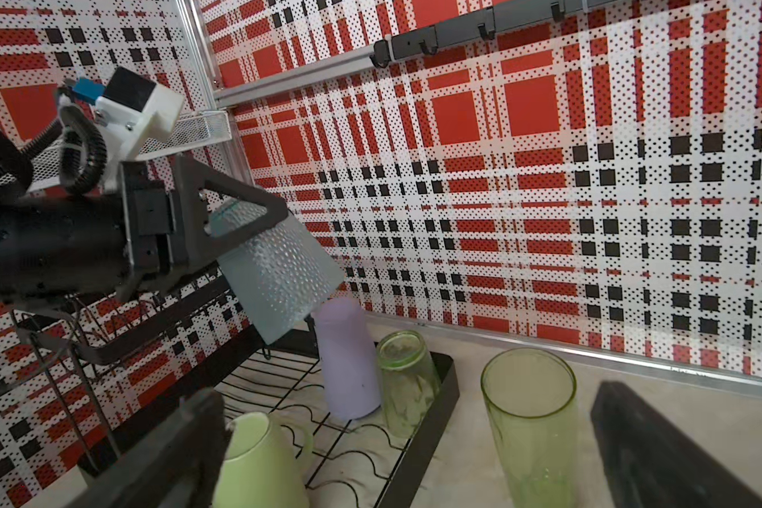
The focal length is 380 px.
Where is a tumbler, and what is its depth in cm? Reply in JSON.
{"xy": [530, 383], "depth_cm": 38.1}
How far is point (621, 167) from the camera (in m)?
0.500
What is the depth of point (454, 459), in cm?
45.5
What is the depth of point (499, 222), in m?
0.620
